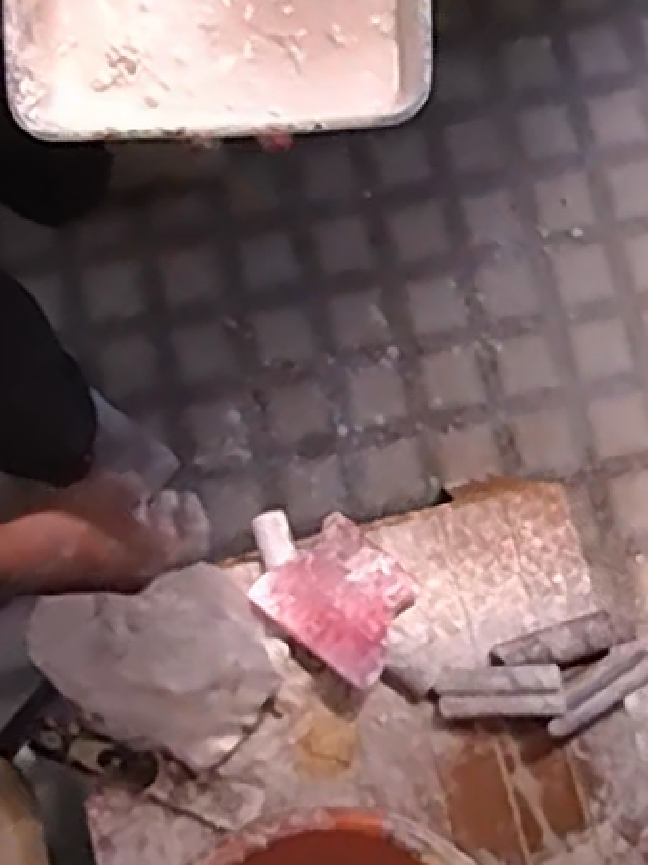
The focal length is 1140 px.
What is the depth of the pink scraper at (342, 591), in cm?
92.7
